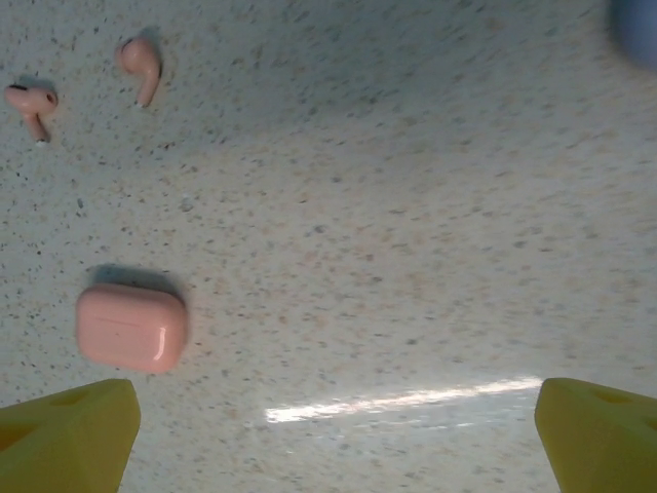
(1) Hand placement for shoving the small pale mauve earbud at 35,102 away from the gripper: right or left side of it, from the camera's view?
Solution: right
(2) If this image is rotated 90 degrees counterclockwise, would the small pale mauve earbud at 35,102 end up below or above the gripper?
Solution: below
